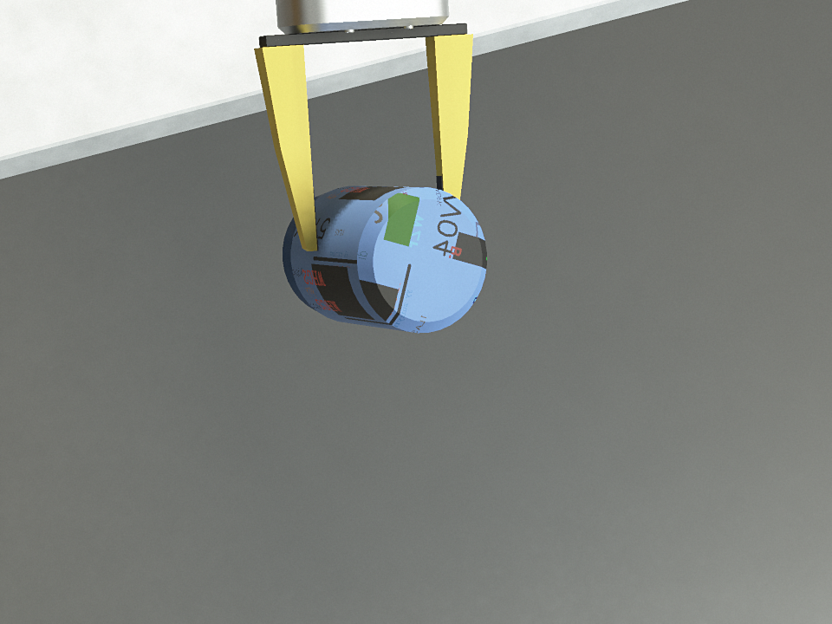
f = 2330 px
(1) the depth at the jar in mm? Leave out the unit.
Solution: 1169
(2) open gripper how much for the jar in mm? Leave out the unit.
Solution: 72
